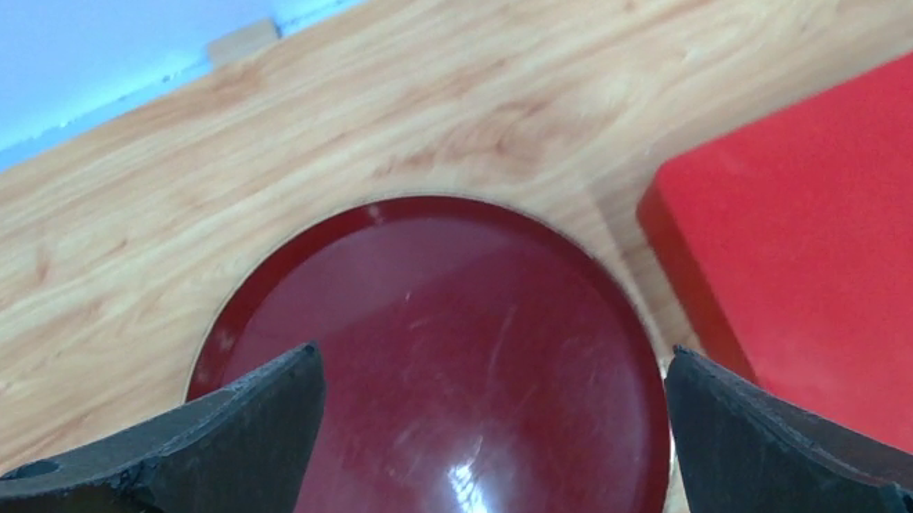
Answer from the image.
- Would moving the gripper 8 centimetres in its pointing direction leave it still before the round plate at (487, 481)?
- Nope.
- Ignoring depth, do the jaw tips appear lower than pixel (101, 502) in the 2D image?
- Nope.
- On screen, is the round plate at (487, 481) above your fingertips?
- Nope.
